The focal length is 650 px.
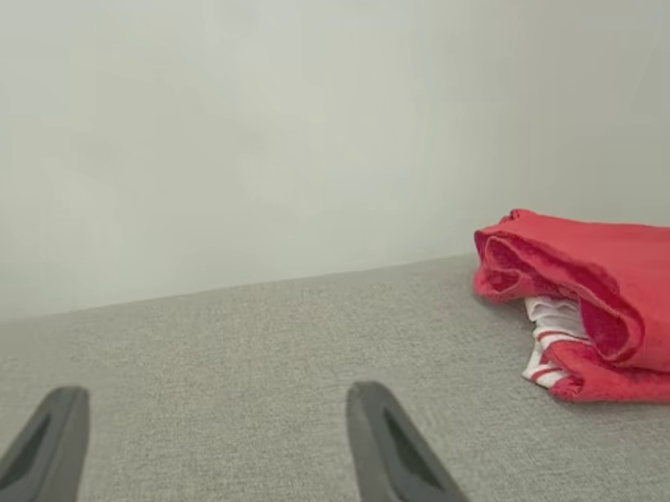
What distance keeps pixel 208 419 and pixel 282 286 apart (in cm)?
17.2

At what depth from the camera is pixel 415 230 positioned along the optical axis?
60.6cm

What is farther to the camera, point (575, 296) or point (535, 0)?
point (535, 0)

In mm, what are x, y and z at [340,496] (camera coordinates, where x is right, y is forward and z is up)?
(3, 225, -88)

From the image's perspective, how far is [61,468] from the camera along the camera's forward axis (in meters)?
0.085

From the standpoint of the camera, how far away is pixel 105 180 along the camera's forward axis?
1.805 feet

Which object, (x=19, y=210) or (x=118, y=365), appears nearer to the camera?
(x=118, y=365)

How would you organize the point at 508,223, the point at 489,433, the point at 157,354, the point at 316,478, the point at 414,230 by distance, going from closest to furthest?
1. the point at 316,478
2. the point at 489,433
3. the point at 157,354
4. the point at 508,223
5. the point at 414,230

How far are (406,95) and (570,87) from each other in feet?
0.440

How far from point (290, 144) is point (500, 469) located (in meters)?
0.382

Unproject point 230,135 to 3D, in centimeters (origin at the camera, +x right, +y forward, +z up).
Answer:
(-8.6, 55.7, 9.4)

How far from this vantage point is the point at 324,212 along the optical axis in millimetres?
588

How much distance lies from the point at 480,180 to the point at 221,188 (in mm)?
223

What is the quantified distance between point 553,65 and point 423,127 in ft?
0.360

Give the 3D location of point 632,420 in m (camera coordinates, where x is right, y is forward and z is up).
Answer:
(0.118, 0.264, -0.067)

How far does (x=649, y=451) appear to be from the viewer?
0.247 meters

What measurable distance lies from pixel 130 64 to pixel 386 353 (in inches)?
13.42

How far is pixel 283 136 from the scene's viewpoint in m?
0.564

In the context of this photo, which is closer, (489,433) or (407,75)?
(489,433)

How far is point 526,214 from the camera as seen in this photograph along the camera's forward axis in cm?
42.8

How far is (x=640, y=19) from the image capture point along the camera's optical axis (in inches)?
23.02

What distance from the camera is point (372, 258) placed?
1.988 feet

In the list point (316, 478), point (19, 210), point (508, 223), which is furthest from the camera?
point (19, 210)
